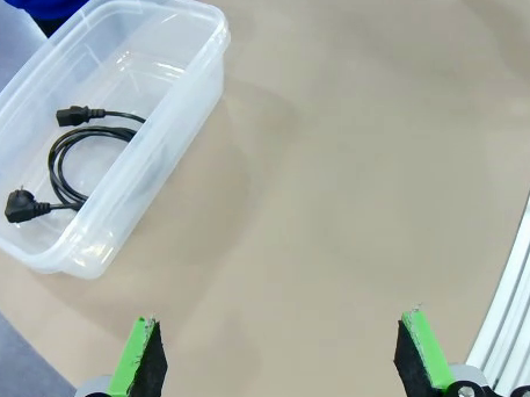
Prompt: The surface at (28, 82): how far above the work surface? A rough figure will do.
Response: About 10 centimeters

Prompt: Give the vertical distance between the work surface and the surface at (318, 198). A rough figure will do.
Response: About 0 centimeters

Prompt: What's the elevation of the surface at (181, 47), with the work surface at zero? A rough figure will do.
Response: About 5 centimeters

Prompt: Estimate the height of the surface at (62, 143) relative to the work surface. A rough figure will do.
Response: About 3 centimeters

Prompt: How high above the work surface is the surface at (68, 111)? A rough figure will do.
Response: About 4 centimeters

